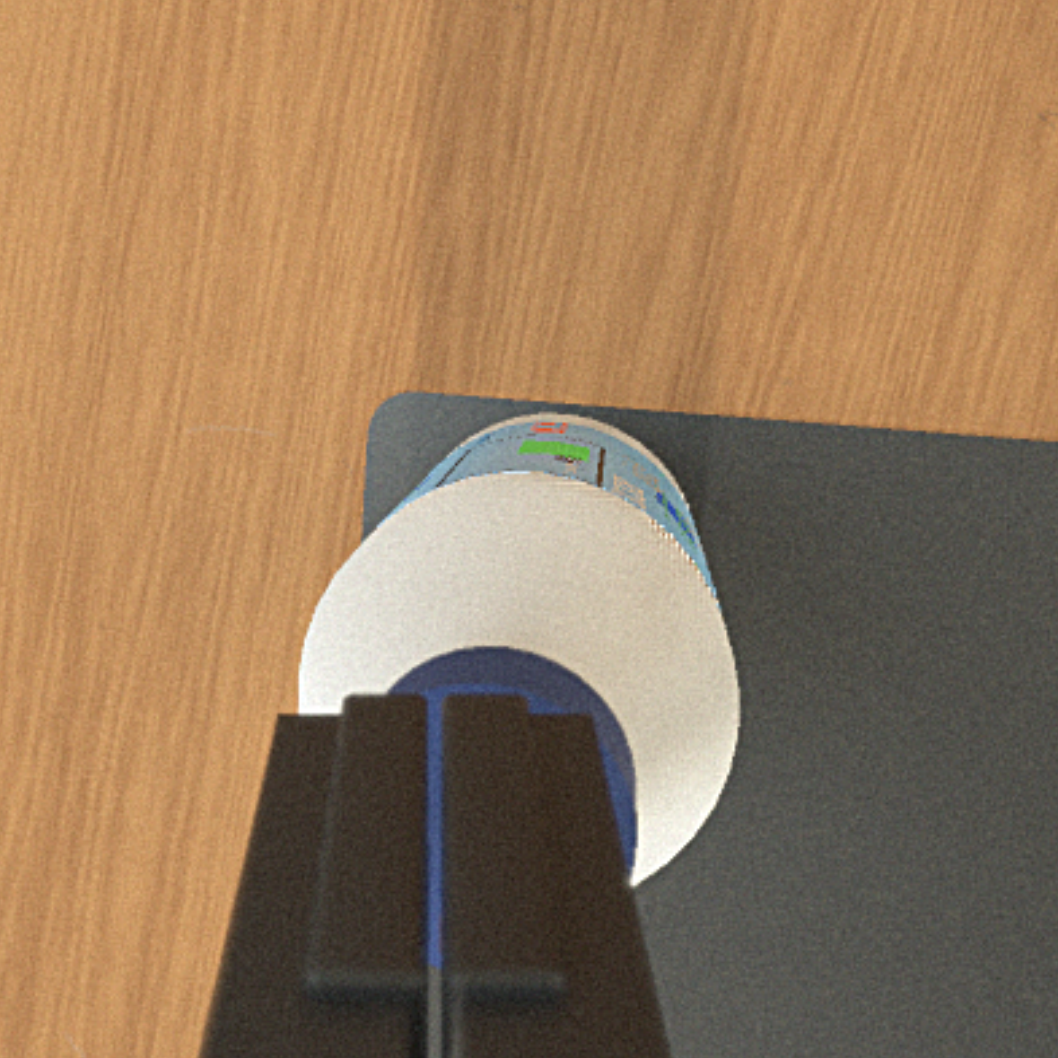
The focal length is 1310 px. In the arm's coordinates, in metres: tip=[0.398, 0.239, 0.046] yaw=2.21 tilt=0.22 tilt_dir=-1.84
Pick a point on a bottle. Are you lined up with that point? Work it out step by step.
Bottle: at (547, 620)
Spot straight below the gripper: (460, 747)
Error right in the image ≈ 0.007 m
Error up in the image ≈ 0.007 m
Image right, in the arm's axes = (cos(yaw), sin(yaw)) = (cos(2.21), sin(2.21)) = (-0.597, 0.803)
Image up, in the arm's axes = (-sin(yaw), cos(yaw)) = (-0.803, -0.597)
Move = error right × image right + error up × image up = 0.007 × (-0.597, 0.803) + 0.007 × (-0.803, -0.597) = (-0.010, 0.001) m
Target = tip + move = (0.398, 0.239) + (-0.010, 0.001) = (0.388, 0.240) m
Length of the move = √((-0.010)² + 0.001²) = 0.010 m
Lined up (within 0.02 m)? 0.010 < 0.02, so yes
